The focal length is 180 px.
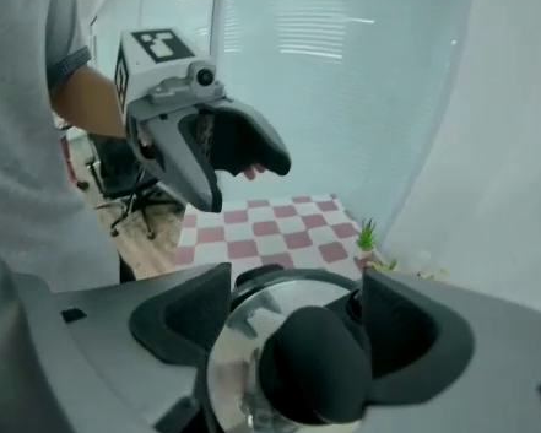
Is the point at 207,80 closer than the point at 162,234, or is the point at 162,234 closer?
the point at 207,80

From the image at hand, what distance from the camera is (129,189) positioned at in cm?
120.9

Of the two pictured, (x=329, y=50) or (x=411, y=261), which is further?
(x=411, y=261)

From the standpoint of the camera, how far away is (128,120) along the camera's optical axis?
130 millimetres

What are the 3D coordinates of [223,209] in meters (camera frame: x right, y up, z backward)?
(-0.168, 0.024, -0.671)

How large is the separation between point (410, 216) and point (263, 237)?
0.562 m

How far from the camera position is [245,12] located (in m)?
0.524

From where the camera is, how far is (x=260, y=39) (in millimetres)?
574

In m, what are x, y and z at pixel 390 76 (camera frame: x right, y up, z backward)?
(0.386, 0.442, -0.416)

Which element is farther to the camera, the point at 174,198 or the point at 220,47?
the point at 174,198

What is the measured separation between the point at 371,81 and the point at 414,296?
2.255 feet

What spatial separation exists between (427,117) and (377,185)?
32.1 centimetres

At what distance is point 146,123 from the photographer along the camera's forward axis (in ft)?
0.401

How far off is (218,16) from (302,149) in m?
0.813

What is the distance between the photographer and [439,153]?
0.440 metres

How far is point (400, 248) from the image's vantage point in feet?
2.278

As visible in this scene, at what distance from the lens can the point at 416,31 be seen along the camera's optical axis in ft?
0.924
